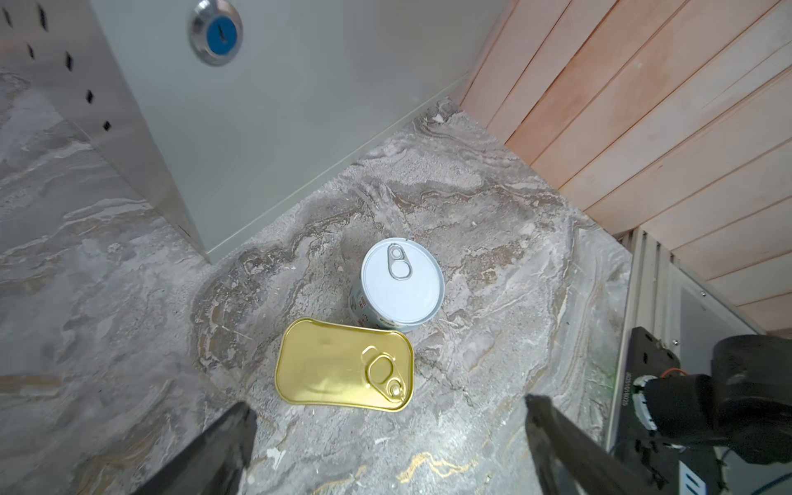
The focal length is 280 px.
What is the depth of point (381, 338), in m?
0.222
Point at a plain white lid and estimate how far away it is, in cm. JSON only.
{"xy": [405, 301], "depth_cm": 22.9}
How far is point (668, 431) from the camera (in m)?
0.302
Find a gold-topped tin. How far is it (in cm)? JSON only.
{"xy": [342, 365], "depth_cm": 20.4}
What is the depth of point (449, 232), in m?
0.360
